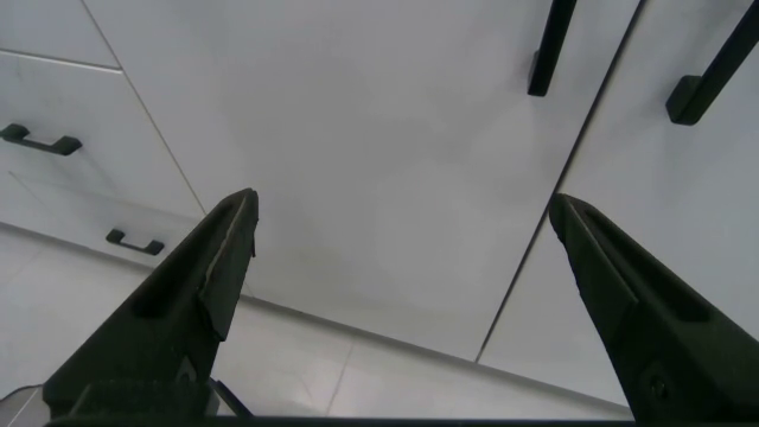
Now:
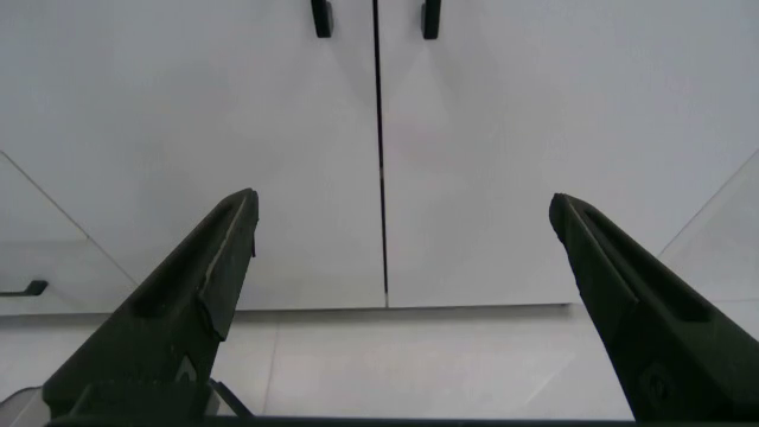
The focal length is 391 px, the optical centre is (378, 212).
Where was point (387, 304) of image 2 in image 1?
[477, 359]
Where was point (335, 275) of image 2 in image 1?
[429, 319]
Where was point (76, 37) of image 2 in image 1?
[260, 51]
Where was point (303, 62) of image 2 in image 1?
[486, 121]
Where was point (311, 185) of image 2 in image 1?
[441, 236]
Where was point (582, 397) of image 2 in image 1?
out of view
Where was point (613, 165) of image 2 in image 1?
out of view
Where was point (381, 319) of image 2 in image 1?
[458, 367]
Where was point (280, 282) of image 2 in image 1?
[371, 308]
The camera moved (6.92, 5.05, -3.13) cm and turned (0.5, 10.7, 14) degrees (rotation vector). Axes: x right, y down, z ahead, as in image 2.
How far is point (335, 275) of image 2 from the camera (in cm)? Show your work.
Same point in image 1: (429, 319)
Lens distortion: small
Without the rotation = (429, 319) rotated by (-0.5, -10.7, -14) degrees = (381, 315)
Parallax in x = 381 - 335 = 46 px
Pixels from centre = 381 - 378 = 3 px
Depth = (focal length * move right - pixels from centre * move ahead) / parallax = (391 * 6.92 - 3 * (-3.13)) / 46 = (2705.72 - (-9.39)) / 46 = 2715.11 / 46 = 59.0 cm
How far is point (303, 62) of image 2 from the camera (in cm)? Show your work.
Same point in image 1: (486, 121)
Lens distortion: small
Without the rotation = (486, 121) rotated by (-0.5, -10.7, -14) degrees = (387, 113)
Parallax in x = 387 - 303 = 84 px
Pixels from centre = 387 - 378 = 9 px
Depth = (focal length * move right - pixels from centre * move ahead) / parallax = (391 * 6.92 - 9 * (-3.13)) / 84 = (2705.72 - (-28.17)) / 84 = 2733.89 / 84 = 32.5 cm
